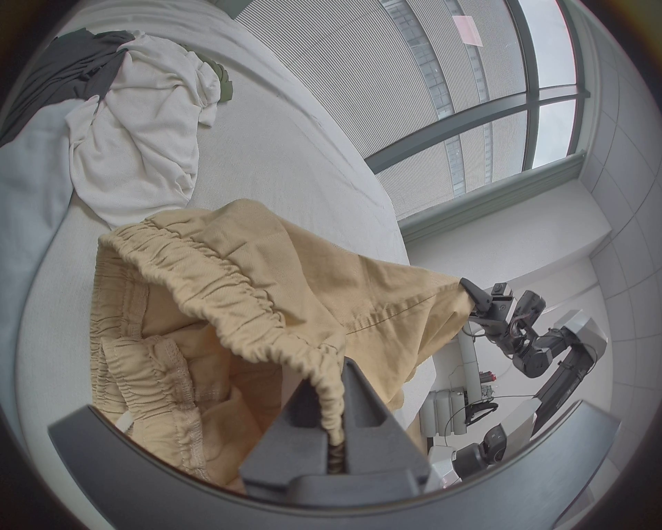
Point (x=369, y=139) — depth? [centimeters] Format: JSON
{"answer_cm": 118.3}

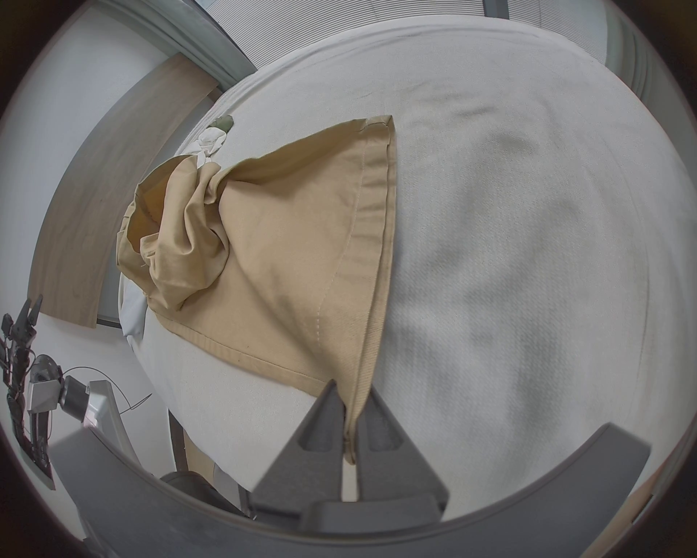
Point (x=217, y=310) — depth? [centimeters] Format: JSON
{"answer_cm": 15.4}

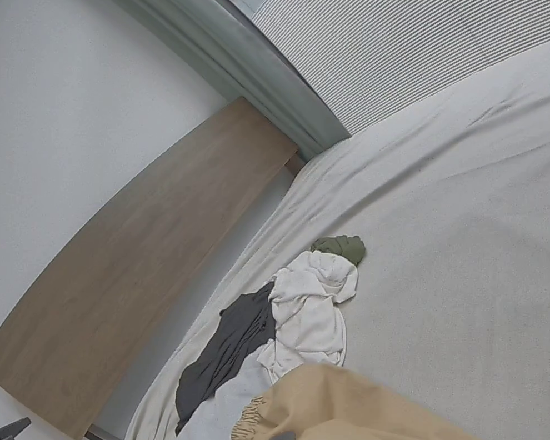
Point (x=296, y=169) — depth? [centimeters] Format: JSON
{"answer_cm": 150.3}

